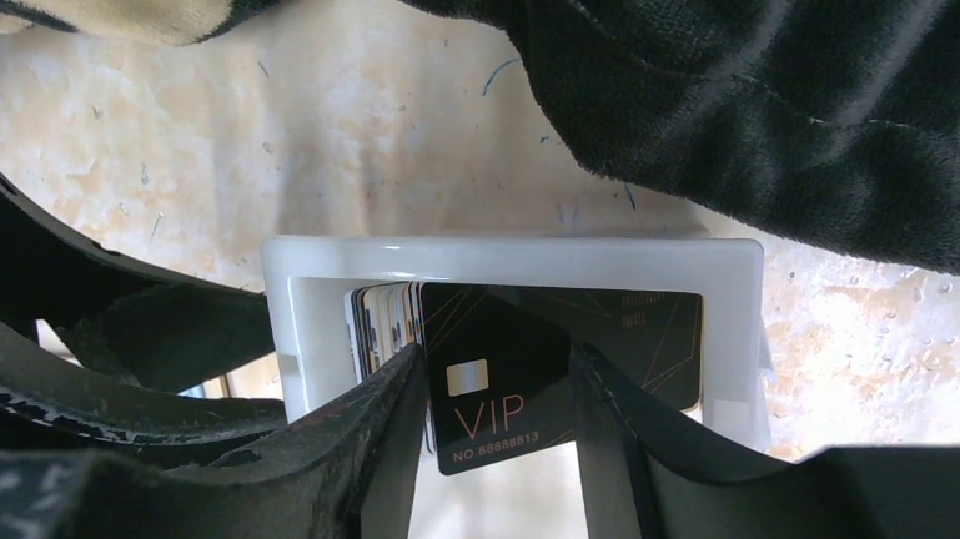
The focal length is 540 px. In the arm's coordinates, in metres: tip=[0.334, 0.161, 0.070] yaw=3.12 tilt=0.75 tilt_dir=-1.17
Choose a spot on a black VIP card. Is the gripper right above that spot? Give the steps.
Black VIP card: at (498, 406)
Spot straight below the gripper: (501, 352)
Error right in the picture ≈ 0.003 m
Error up in the picture ≈ -0.012 m
Picture right, in the arm's axes = (cos(yaw), sin(yaw)) = (cos(3.12), sin(3.12)) = (-1.000, 0.022)
Picture up, in the arm's axes = (-sin(yaw), cos(yaw)) = (-0.022, -1.000)
Move = error right · picture right + error up · picture up = 0.003 · (-1.000, 0.022) + (-0.012) · (-0.022, -1.000) = (-0.003, 0.012) m
Goal = tip + move = (0.334, 0.161) + (-0.003, 0.012) = (0.331, 0.173) m
Length of the move = √((-0.003)² + 0.012²) = 0.012 m
Lined up (within 0.02 m)? 0.012 < 0.02, so yes
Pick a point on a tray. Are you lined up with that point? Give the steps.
Tray: at (513, 262)
Spot straight below the gripper: (501, 352)
Error right in the picture ≈ 0.011 m
Error up in the picture ≈ 0.029 m
Picture right, in the arm's axes = (cos(yaw), sin(yaw)) = (cos(3.12), sin(3.12)) = (-1.000, 0.022)
Picture up, in the arm's axes = (-sin(yaw), cos(yaw)) = (-0.022, -1.000)
Move = error right · picture right + error up · picture up = 0.011 · (-1.000, 0.022) + 0.029 · (-0.022, -1.000) = (-0.012, -0.029) m
Goal = tip + move = (0.334, 0.161) + (-0.012, -0.029) = (0.322, 0.132) m
Length of the move = √((-0.012)² + (-0.029)²) = 0.031 m
Lined up (within 0.02 m)? 0.031 ≥ 0.02, so no
